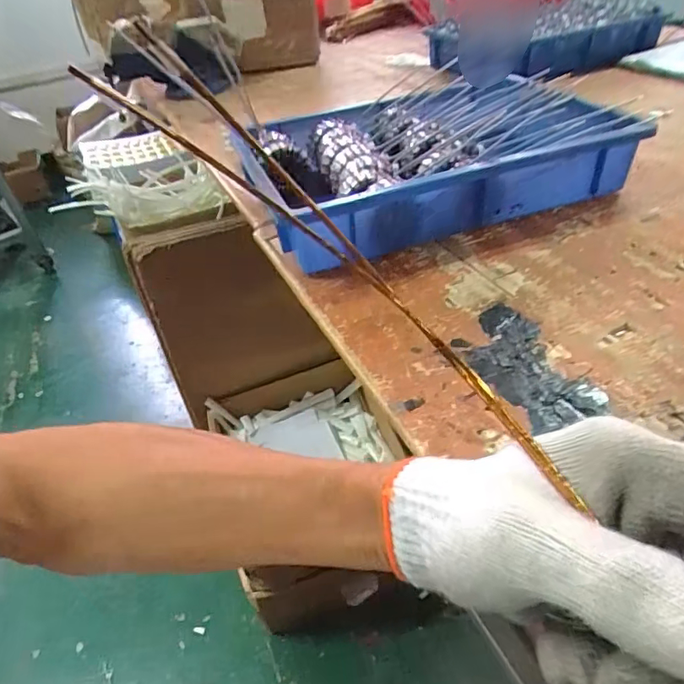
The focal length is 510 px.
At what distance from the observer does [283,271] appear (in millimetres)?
538

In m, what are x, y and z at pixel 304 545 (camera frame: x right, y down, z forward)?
(-0.018, 0.097, 0.244)

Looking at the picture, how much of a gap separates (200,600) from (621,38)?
1.539 m

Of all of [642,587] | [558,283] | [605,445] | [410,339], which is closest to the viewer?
[642,587]

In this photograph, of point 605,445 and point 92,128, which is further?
point 92,128

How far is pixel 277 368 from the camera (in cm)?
109.9

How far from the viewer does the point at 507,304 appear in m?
0.473

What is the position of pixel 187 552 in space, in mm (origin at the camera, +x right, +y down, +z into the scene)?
(-78, 106, 258)

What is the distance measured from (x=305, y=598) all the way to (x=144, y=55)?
1.156 metres

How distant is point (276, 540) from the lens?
249mm

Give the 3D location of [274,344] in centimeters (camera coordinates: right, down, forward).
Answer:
(-14.1, 0.6, 106.3)

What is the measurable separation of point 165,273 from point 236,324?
0.168 metres

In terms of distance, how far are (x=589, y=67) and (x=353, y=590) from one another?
1282 mm

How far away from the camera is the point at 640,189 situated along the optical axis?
2.091 ft

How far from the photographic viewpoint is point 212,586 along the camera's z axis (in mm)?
1089

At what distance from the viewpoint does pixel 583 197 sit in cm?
60.5

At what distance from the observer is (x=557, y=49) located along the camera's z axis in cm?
117.2

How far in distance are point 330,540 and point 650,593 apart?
139 millimetres

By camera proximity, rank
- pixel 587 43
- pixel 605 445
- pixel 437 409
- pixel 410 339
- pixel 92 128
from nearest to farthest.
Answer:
pixel 605 445 → pixel 437 409 → pixel 410 339 → pixel 587 43 → pixel 92 128

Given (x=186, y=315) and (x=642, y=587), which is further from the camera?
(x=186, y=315)

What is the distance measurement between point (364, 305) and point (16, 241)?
2.052 meters

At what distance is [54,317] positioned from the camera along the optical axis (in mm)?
1911

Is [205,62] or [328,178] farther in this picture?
[205,62]
